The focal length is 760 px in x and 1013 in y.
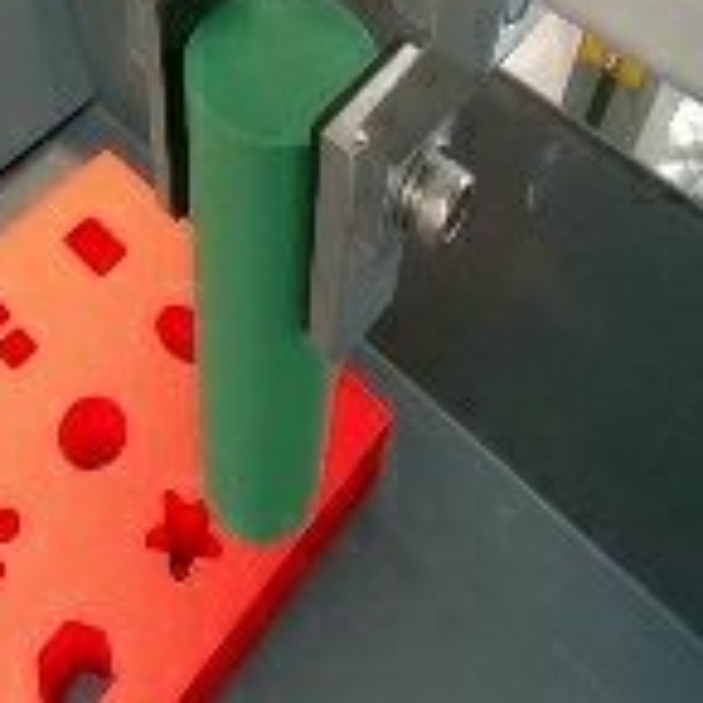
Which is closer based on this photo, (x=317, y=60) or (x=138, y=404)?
(x=317, y=60)

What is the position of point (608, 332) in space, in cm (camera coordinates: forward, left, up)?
(40.5, -12.7, 0.7)

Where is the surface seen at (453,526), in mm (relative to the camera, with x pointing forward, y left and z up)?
(441, -56, -75)

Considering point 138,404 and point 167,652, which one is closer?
point 167,652

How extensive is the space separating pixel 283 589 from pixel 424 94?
30.2 centimetres

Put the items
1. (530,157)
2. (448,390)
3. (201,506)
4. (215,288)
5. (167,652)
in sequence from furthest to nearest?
1. (448,390)
2. (530,157)
3. (201,506)
4. (167,652)
5. (215,288)

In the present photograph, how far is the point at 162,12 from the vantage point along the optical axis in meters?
0.12

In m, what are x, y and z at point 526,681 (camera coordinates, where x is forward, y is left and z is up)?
(0.404, -0.089, -0.128)

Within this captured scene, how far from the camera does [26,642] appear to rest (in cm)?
31.8

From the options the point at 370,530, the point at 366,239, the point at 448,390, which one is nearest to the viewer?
the point at 366,239

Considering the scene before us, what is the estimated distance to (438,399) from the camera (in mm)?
477

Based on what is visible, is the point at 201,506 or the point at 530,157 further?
the point at 530,157

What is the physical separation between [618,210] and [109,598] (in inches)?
10.85

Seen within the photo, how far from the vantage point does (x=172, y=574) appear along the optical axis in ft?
1.25

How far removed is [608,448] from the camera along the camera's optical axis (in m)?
0.43

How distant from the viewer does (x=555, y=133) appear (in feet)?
1.28

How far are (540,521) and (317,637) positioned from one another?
14.2 cm

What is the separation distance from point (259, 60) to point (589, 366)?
1.067 feet

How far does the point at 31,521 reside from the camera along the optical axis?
0.34 meters

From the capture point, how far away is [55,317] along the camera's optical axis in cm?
40.5

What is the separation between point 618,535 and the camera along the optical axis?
1.442 ft

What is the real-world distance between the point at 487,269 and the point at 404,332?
0.211 feet

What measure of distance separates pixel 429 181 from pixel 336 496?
28.6 centimetres
